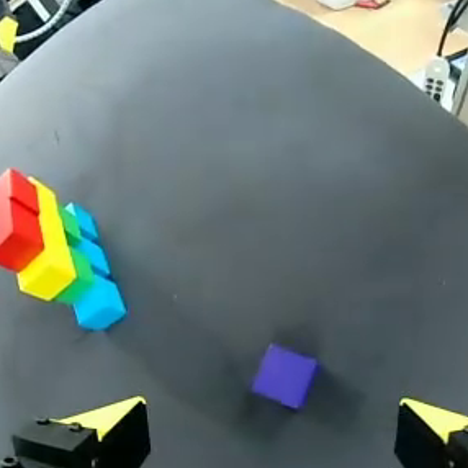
The purple cube is approximately 1.2 in in width.
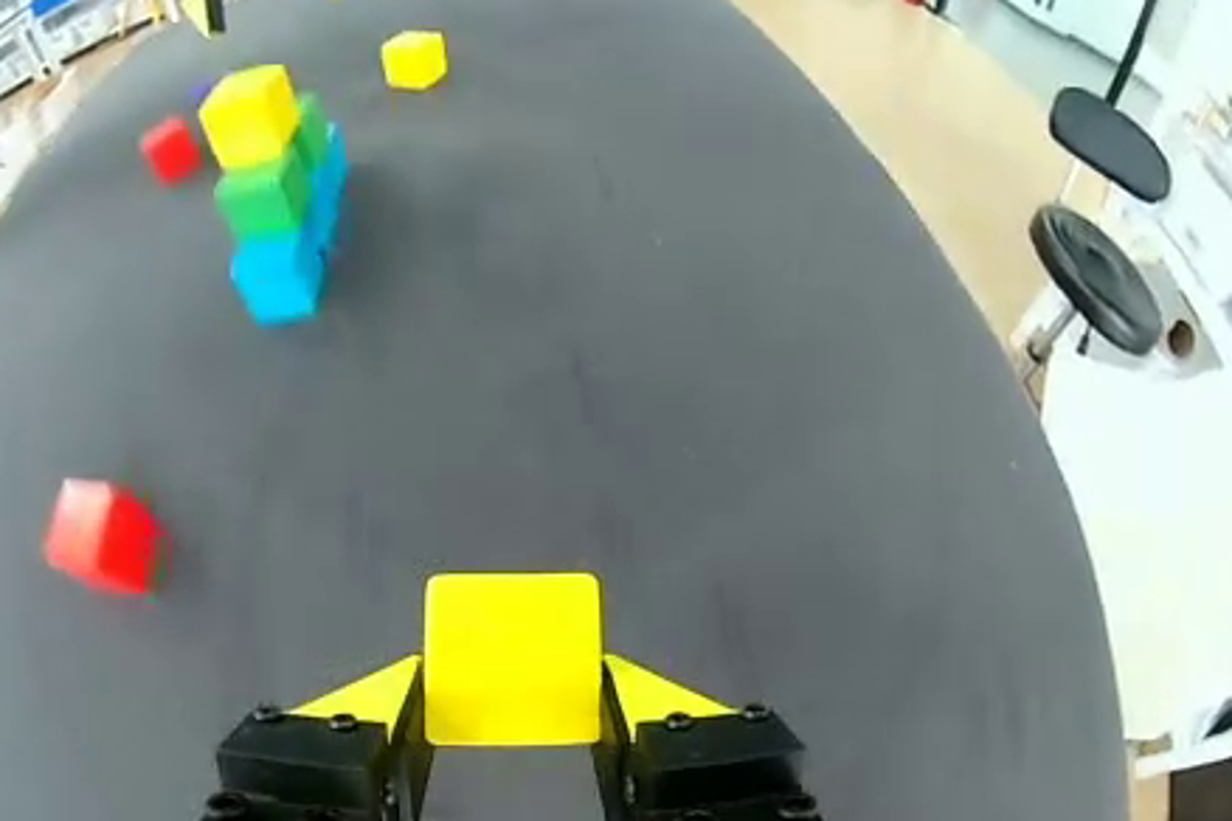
The held yellow cube is approximately 1.3 in in width.
